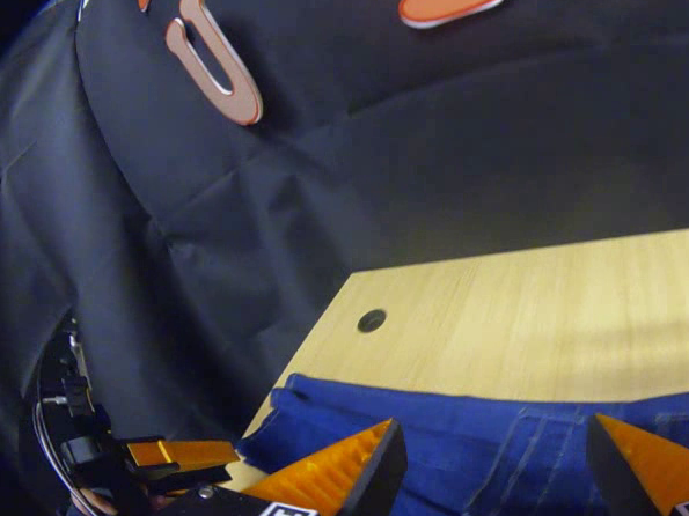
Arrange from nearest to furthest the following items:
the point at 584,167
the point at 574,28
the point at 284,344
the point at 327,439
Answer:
the point at 574,28, the point at 584,167, the point at 327,439, the point at 284,344

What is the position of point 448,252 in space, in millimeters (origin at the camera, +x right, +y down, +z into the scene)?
(176, -10, 612)

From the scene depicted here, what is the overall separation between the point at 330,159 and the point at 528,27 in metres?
0.351

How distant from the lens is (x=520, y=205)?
18.14 inches

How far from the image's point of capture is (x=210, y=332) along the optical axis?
35.64 inches

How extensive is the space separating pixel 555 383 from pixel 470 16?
1.449 feet

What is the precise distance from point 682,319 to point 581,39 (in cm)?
35.8

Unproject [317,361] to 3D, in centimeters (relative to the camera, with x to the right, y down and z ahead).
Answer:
(-5.3, 19.2, 60.3)

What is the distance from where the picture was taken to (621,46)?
8.93 inches

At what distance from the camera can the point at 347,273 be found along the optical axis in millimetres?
775

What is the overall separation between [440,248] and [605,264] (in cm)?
27.5

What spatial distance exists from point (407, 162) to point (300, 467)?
455 millimetres

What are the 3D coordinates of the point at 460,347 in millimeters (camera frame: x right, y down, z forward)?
(143, 131, 444)

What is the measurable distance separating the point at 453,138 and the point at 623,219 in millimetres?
266

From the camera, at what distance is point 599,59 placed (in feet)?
0.824

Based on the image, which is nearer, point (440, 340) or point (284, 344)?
point (440, 340)

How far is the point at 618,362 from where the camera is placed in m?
0.280

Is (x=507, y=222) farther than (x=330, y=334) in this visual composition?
No

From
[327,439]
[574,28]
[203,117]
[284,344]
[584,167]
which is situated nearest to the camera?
[574,28]

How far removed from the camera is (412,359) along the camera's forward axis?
0.480 m

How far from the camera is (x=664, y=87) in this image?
230 mm

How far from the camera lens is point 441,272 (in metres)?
0.626

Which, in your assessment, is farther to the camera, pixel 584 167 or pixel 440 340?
pixel 440 340
